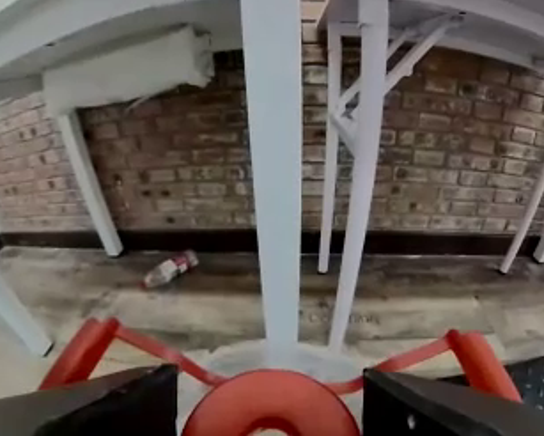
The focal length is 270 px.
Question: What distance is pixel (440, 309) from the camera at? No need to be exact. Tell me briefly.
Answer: Seen from the camera, pixel (440, 309) lies at a depth of 72cm.

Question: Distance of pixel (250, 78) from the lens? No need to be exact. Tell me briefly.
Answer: Looking through the camera, pixel (250, 78) is about 23cm away.

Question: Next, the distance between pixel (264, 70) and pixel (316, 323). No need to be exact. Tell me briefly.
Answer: From pixel (264, 70) to pixel (316, 323) it is 66cm.

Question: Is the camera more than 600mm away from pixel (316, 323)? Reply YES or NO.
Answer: YES

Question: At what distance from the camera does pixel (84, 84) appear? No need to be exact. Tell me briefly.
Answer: The distance from the camera to pixel (84, 84) is 36cm.

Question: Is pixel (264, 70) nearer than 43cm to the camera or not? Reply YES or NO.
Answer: YES

